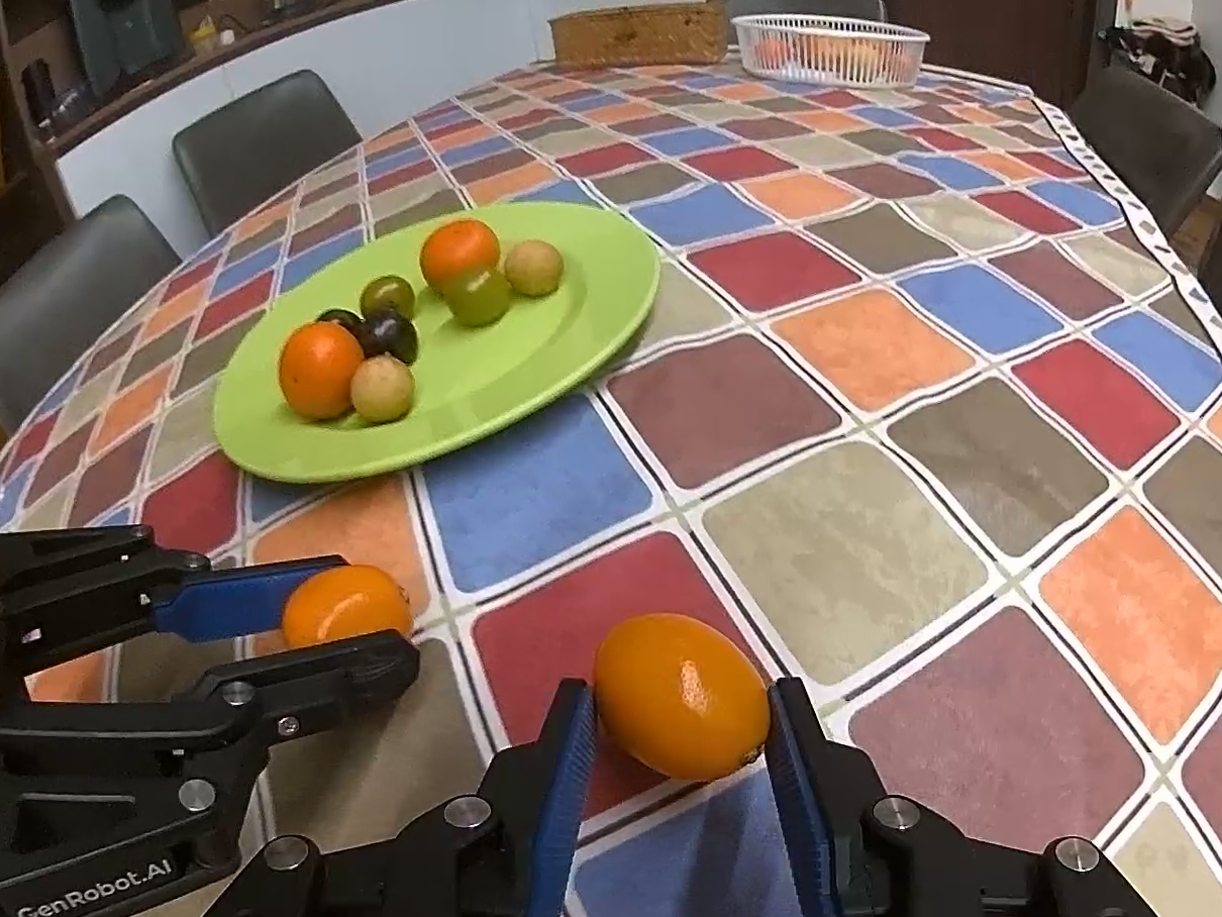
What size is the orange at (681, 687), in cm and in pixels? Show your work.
Physical size ~ 3.2 cm
Edge pixels: (681, 615), (681, 779)
Size in the image = 779 - 615 = 164 px
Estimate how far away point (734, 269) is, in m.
0.286
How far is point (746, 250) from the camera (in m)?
0.299
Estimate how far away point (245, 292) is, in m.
0.354
